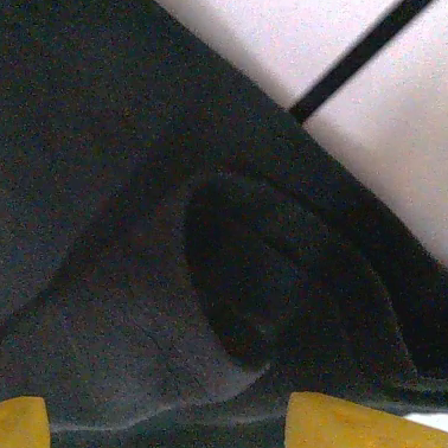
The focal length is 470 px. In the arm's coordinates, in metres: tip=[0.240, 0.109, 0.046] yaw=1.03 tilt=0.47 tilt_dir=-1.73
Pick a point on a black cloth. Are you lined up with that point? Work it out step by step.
Black cloth: pixel (42, 198)
Going straight down, the gripper lands at: (221, 309)
Error right in the picture ≈ -0.047 m
Error up in the picture ≈ 0.023 m
Picture right, in the arm's axes = (cos(yaw), sin(yaw)) = (cos(1.03), sin(1.03)) = (0.515, 0.857)
Picture up, in the arm's axes = (-sin(yaw), cos(yaw)) = (-0.857, 0.515)
Move = error right * picture right + error up * picture up = -0.047 * (0.515, 0.857) + 0.023 * (-0.857, 0.515) = (-0.044, -0.028) m
Goal = tip + move = (0.240, 0.109) + (-0.044, -0.028) = (0.196, 0.081) m
Distance to move = sqrt((-0.044)^2 + (-0.028)^2) = 0.052 m
Lined up (within 0.02 m)? 0.052 >= 0.02, so no
